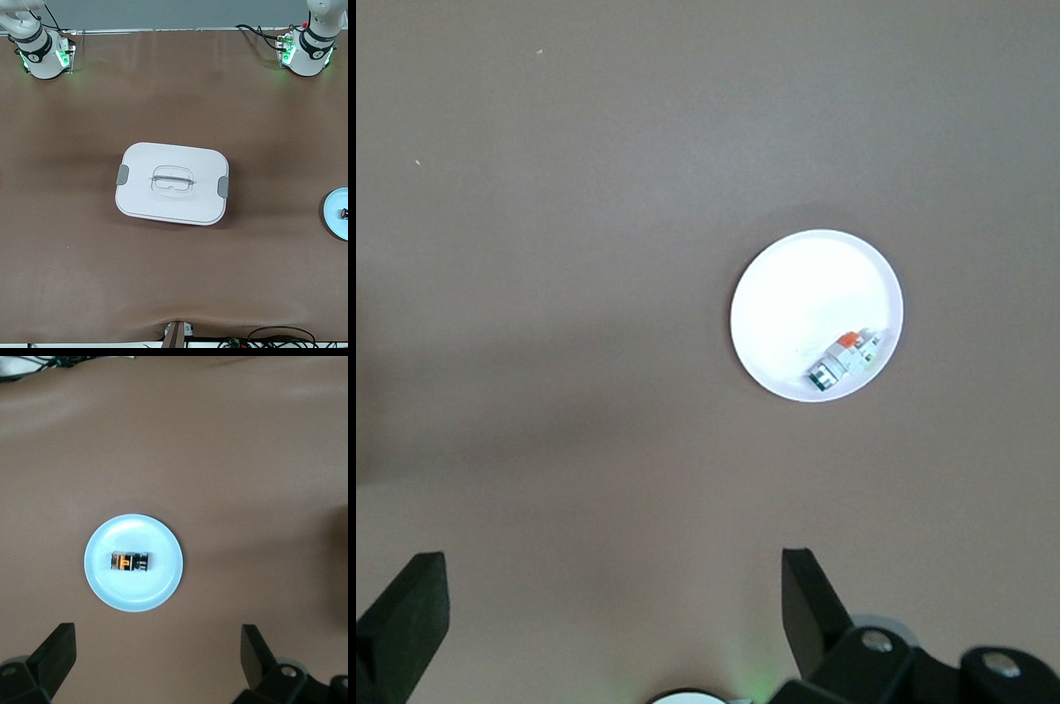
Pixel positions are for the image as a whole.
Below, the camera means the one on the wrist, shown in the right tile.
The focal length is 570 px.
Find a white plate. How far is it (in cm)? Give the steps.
Pixel: (796, 301)
Opposite edges: (753, 378), (879, 253)
Size in pixels = √((879 − 753)² + (378 − 253)²) = 177 px
Real size ≈ 18.7 cm
Distance from the camera = focal length × real size / size in pixels = 570 × 18.7 / 177 = 60.2 cm
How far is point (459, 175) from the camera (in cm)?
58.6
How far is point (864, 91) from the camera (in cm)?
57.5
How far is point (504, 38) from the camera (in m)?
0.561
